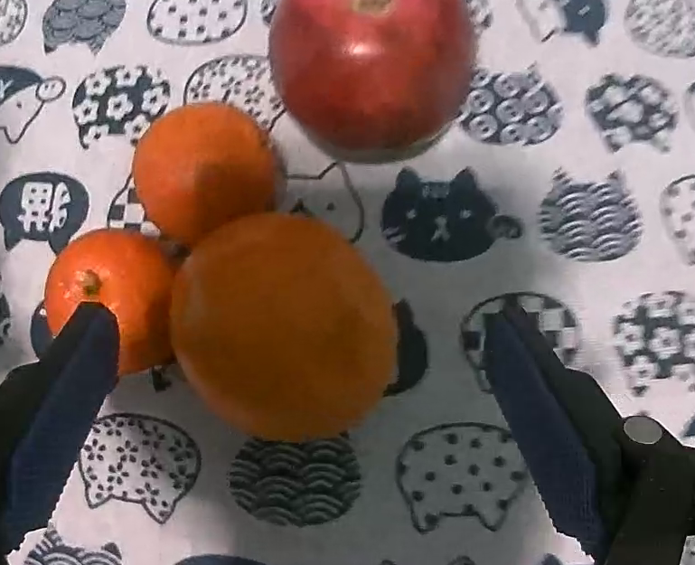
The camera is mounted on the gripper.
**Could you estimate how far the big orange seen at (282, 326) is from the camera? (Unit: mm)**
126 millimetres

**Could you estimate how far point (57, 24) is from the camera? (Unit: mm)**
198 millimetres

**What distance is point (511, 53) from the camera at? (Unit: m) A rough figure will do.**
0.20 metres

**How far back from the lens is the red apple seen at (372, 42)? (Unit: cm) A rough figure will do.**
14 centimetres

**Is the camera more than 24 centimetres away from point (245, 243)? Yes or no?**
no

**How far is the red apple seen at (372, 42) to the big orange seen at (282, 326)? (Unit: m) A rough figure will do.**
0.08 metres

